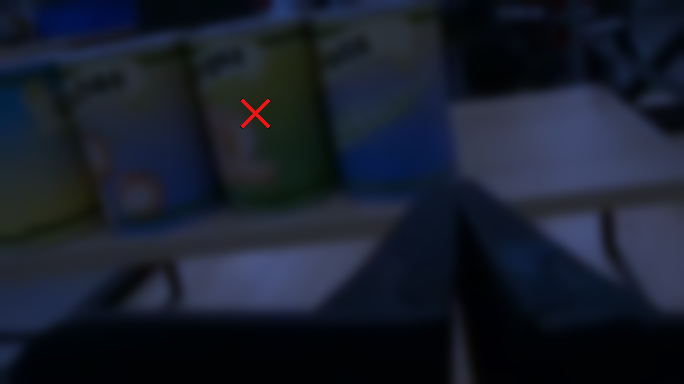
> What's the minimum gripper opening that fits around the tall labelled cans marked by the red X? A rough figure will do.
0.06 m
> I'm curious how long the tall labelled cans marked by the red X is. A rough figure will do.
0.10 m
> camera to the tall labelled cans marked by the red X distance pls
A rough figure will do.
0.27 m
